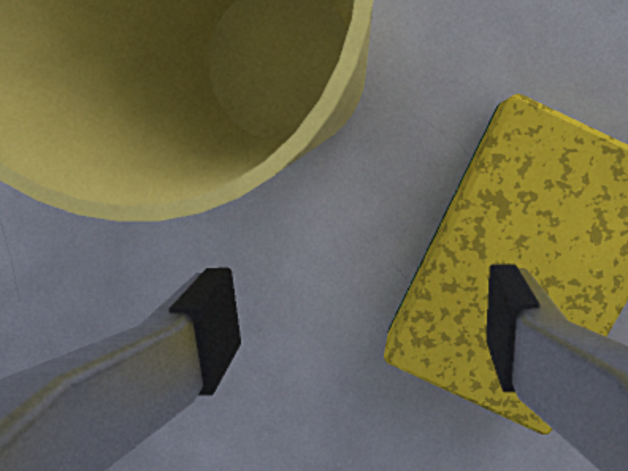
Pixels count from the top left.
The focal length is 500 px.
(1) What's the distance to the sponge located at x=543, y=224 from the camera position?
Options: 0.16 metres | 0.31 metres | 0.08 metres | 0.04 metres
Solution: 0.16 metres
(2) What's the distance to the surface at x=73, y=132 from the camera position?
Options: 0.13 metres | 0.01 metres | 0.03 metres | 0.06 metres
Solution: 0.13 metres
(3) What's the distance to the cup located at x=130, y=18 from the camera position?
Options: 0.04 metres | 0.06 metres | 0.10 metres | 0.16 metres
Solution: 0.16 metres
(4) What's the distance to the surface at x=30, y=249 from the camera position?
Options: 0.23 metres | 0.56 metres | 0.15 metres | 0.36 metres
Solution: 0.23 metres
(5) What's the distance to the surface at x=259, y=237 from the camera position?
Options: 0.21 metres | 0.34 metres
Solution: 0.21 metres
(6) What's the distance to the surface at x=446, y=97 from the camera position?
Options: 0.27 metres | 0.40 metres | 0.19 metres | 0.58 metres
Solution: 0.19 metres
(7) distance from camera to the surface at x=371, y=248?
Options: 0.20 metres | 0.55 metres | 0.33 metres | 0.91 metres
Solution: 0.20 metres
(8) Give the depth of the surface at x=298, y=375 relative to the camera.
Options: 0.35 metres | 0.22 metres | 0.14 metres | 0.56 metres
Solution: 0.22 metres
